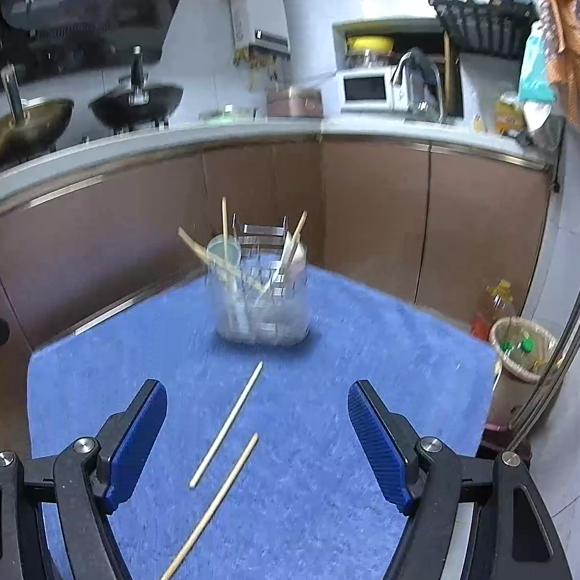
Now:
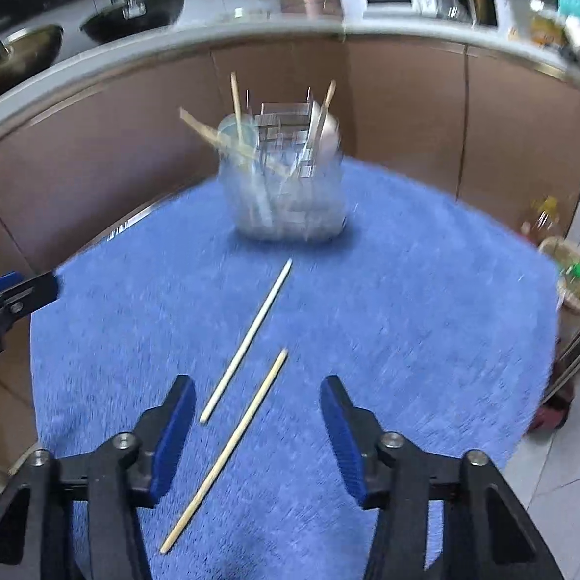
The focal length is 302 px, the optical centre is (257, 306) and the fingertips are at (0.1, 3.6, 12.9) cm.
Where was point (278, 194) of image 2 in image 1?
[254, 307]
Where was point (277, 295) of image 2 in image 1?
[251, 390]
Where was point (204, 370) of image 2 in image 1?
[191, 447]
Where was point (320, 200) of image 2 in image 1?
[289, 313]
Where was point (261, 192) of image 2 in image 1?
[240, 305]
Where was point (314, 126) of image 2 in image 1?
[286, 253]
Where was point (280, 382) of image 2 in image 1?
[253, 459]
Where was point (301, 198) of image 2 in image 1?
[273, 312]
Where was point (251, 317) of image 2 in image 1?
[229, 408]
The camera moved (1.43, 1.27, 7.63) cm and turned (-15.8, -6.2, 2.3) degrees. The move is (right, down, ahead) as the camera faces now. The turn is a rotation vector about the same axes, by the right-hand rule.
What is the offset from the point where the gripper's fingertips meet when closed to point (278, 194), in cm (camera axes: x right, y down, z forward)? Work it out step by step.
Match in image 1: (254, 307)
Lens distortion: too large to triangulate
Depth ≈ 30.9 cm
Right of the camera ≈ 2.3 cm
Down from the camera ≈ -12.0 cm
Offset = (right, down, depth) − fingertips = (2.3, -12.0, 30.9) − (0.1, 3.6, 12.9) = (2.2, -15.6, 18.0) cm
Between the fingers? no
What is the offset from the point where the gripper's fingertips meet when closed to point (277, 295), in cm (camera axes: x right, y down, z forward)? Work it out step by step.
Match in image 1: (251, 390)
Lens distortion: small
Corrected for the turn = (251, 390) rotated by (15.8, 6.2, -2.3) degrees = (285, 304)
Disparity in y = 304 − 295 = 9 px, too small to triangulate
Depth ≈ 30.7 cm
Right of the camera = (x − centre x) × depth / focal length = (277 − 257) × 30.7 / 302 = 2.0 cm
Down from the camera = (y − centre y) × depth / focal length = (295 − 306) × 30.7 / 302 = -1.1 cm
Offset = (right, down, depth) − fingertips = (2.0, -1.1, 30.7) − (0.1, 3.6, 12.9) = (1.9, -4.7, 17.8) cm
Between the fingers? no
